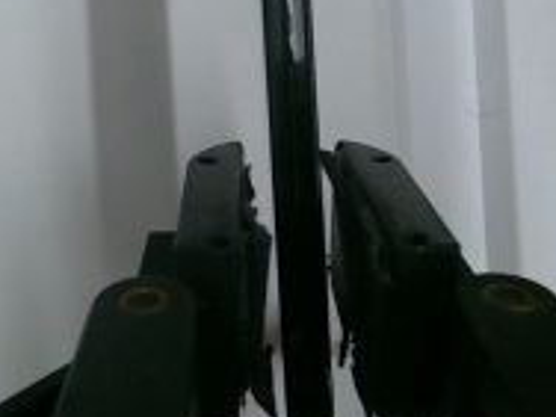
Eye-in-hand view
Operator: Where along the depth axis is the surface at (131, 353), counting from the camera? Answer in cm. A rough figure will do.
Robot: 6
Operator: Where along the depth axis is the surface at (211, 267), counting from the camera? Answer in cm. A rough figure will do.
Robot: 8
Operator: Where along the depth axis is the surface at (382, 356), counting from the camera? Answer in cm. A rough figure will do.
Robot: 8
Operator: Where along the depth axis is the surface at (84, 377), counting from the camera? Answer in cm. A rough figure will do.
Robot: 6
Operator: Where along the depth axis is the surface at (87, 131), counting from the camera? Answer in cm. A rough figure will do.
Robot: 25
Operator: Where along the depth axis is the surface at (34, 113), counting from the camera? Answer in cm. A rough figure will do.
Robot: 24
